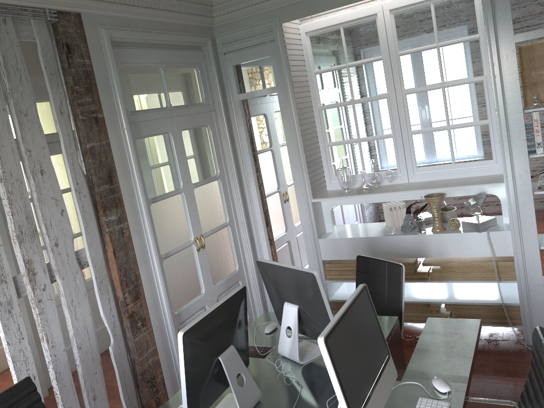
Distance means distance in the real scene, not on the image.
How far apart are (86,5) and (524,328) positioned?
3.68 metres

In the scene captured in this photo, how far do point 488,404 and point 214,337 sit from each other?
196 cm

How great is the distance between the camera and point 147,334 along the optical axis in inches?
129

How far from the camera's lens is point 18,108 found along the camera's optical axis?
262cm

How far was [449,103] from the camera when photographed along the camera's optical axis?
149 inches

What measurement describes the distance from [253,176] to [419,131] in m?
1.46

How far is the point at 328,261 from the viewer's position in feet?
14.3

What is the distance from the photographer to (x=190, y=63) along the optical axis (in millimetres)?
3931

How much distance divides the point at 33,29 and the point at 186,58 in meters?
1.34

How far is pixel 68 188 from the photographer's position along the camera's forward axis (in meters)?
4.66

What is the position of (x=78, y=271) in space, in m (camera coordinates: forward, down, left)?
(2.89, 0.39, 1.12)

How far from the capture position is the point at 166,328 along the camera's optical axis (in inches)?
135

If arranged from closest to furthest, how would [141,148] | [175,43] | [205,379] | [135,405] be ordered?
1. [205,379]
2. [135,405]
3. [141,148]
4. [175,43]

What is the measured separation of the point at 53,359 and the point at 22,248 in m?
0.63

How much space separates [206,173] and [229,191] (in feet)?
1.06

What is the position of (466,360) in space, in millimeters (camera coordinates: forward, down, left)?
(2240, 701, -872)

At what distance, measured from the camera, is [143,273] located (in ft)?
10.8

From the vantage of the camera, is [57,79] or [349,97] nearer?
[57,79]

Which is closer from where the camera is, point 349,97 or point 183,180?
point 183,180

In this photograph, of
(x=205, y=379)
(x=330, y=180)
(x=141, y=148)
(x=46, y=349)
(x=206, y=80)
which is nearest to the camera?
(x=205, y=379)

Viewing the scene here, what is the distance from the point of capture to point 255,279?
4.46 meters

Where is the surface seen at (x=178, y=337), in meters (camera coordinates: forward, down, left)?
(1.92, 0.51, 0.36)

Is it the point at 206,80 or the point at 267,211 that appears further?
the point at 267,211
